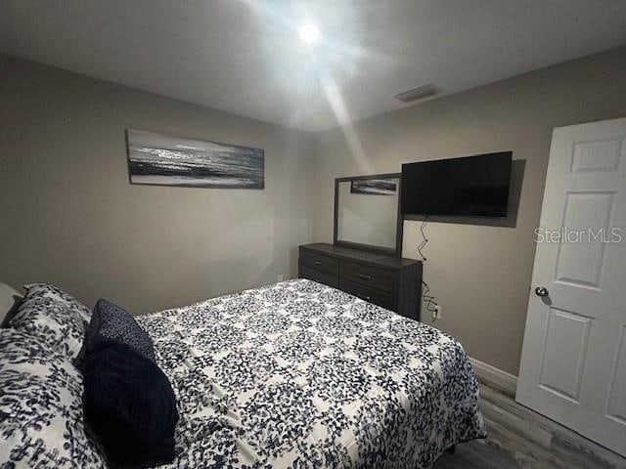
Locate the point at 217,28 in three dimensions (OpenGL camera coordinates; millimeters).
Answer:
(-561, 1212, -1499)

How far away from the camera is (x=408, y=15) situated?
137 cm

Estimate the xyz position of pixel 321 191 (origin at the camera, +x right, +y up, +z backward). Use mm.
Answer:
(120, 627, -3668)

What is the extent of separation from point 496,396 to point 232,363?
214 centimetres

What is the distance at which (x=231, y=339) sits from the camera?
1.48 metres

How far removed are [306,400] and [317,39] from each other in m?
1.96

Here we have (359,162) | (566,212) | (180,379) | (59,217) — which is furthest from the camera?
(359,162)

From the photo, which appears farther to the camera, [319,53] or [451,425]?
[319,53]

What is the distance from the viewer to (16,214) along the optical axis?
1.90 m

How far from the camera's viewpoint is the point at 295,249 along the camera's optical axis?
12.0ft

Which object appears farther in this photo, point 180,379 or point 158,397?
point 180,379

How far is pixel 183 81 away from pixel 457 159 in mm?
2462

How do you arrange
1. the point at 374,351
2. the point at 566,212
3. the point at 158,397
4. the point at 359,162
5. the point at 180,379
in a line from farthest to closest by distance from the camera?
1. the point at 359,162
2. the point at 566,212
3. the point at 374,351
4. the point at 180,379
5. the point at 158,397

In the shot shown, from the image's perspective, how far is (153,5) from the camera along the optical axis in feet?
4.34

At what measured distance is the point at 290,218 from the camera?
354cm

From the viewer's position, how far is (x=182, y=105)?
254 centimetres

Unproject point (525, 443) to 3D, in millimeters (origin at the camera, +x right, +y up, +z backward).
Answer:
(1365, -1340, -1635)

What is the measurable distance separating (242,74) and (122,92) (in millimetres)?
1121

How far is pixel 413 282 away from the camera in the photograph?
8.44 feet

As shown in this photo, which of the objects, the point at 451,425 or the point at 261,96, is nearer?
the point at 451,425

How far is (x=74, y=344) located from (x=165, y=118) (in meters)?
2.14

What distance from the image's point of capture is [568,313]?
5.71 feet

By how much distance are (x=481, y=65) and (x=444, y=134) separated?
62 cm
